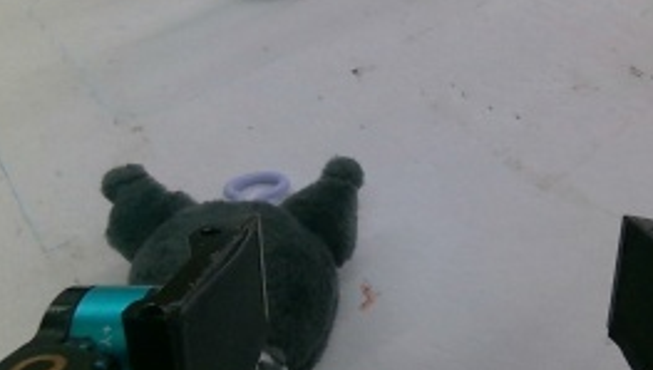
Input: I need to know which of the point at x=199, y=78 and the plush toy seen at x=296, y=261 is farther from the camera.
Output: The point at x=199, y=78.
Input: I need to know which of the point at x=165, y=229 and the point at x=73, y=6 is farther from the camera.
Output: The point at x=73, y=6.
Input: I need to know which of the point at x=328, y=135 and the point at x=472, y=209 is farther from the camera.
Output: The point at x=328, y=135.
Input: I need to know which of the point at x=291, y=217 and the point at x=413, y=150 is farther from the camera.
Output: The point at x=413, y=150.
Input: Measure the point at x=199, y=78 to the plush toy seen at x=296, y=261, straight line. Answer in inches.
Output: ~6.8 inches.
